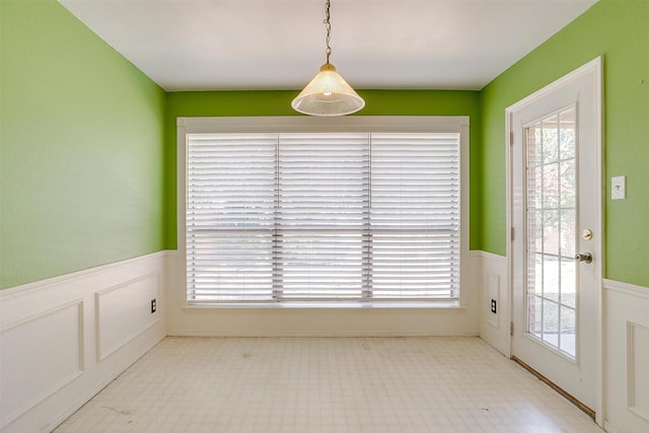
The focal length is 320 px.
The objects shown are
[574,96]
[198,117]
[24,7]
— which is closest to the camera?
[24,7]

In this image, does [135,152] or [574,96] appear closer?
[574,96]

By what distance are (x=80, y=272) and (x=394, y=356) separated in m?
2.49

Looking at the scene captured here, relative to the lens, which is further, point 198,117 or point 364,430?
point 198,117

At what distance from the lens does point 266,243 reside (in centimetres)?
332

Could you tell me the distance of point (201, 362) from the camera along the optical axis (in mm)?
2730

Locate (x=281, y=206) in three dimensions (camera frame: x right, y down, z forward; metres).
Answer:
(-0.44, -0.10, 3.30)

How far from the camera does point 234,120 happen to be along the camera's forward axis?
327cm

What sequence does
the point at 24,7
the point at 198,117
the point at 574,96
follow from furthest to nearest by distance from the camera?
the point at 198,117
the point at 574,96
the point at 24,7

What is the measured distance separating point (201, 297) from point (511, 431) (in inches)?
110

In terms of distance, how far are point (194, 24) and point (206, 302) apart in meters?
2.49

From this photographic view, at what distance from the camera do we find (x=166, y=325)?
10.9 ft

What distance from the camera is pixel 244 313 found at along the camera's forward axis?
3.30m

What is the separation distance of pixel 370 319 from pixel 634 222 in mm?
2217

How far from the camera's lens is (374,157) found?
10.8 feet

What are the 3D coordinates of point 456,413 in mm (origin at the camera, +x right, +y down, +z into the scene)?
(836, 1243, 2043)

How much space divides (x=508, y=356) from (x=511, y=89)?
7.54ft

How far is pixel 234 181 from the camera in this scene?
3.29 m

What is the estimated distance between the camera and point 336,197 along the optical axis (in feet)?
10.8

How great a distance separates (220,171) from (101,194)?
1.12 meters

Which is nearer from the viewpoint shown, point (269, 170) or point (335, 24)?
point (335, 24)

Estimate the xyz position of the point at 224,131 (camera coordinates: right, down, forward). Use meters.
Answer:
(-1.01, -0.86, 3.27)

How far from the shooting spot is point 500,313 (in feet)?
9.69
